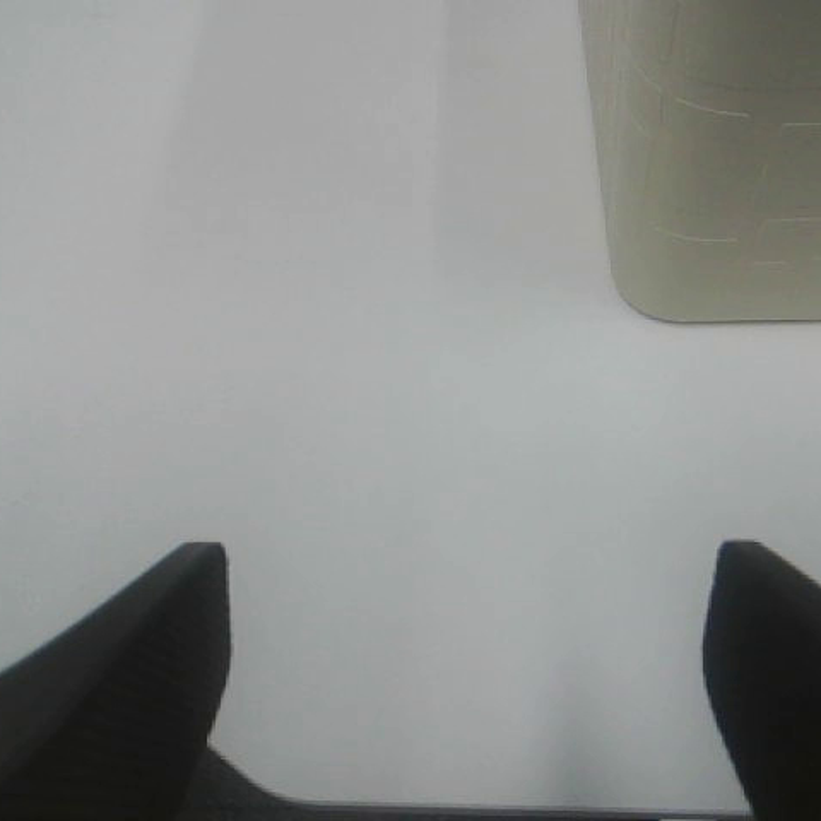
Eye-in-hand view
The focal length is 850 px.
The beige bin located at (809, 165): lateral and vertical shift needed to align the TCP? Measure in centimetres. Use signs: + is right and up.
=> (13.0, 3.3)
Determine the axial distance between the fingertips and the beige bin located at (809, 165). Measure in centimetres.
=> 22.0
